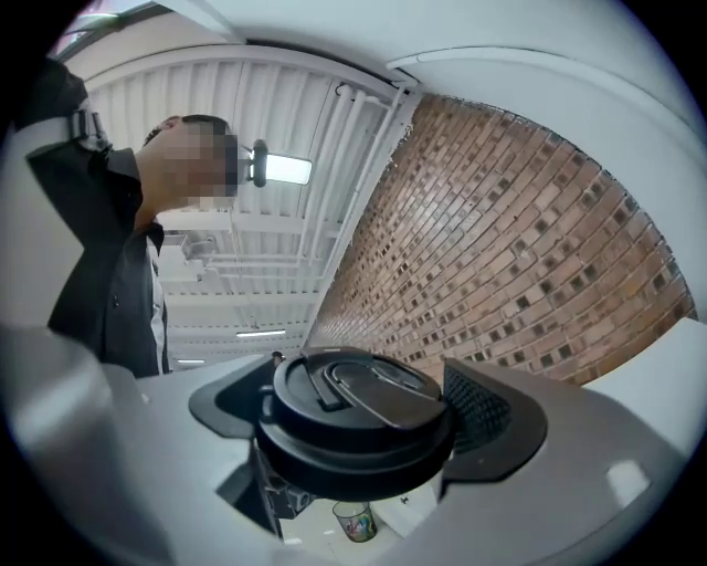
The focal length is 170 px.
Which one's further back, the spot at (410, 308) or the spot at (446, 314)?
the spot at (410, 308)
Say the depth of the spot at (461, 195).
70 cm
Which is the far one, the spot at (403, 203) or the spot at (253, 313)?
the spot at (253, 313)
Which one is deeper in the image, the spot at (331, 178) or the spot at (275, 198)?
the spot at (275, 198)
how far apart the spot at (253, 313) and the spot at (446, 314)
364 cm
